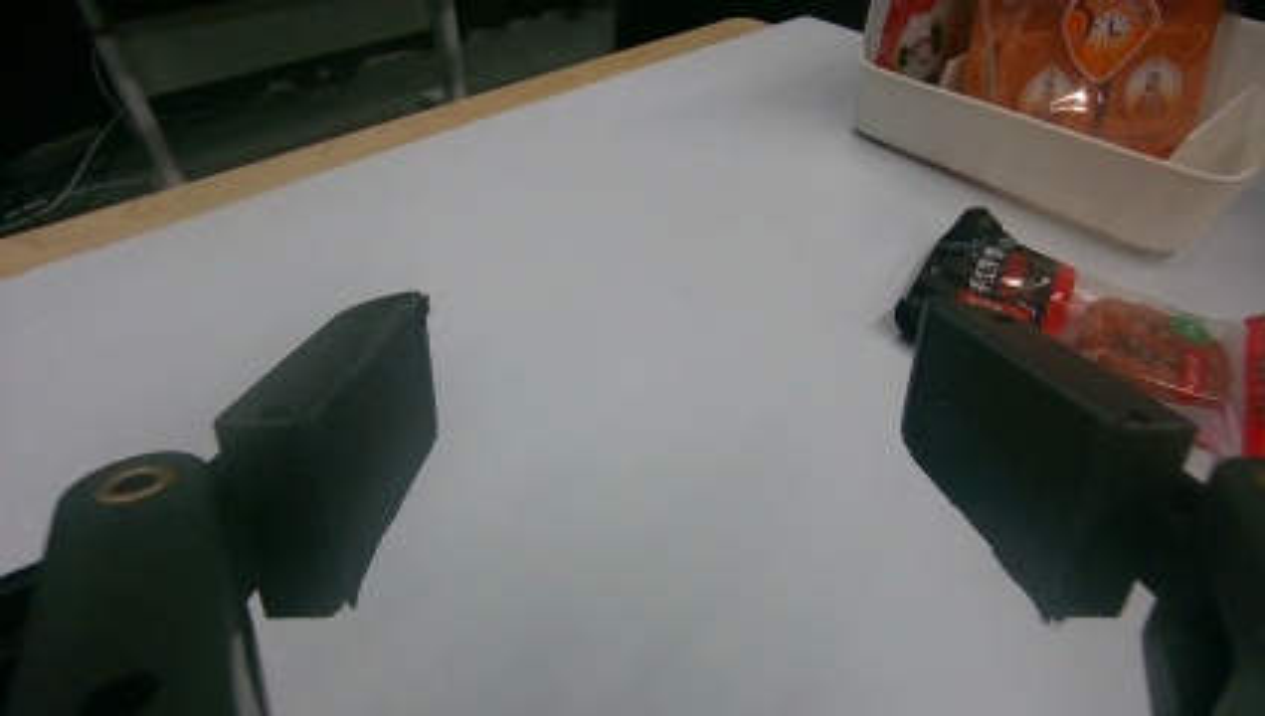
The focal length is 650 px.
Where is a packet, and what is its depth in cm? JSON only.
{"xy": [1087, 64], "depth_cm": 37.1}
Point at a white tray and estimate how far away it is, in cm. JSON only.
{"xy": [1147, 201], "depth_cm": 34.0}
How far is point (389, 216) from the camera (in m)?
0.355
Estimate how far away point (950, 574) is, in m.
0.219
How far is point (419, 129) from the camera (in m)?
0.453
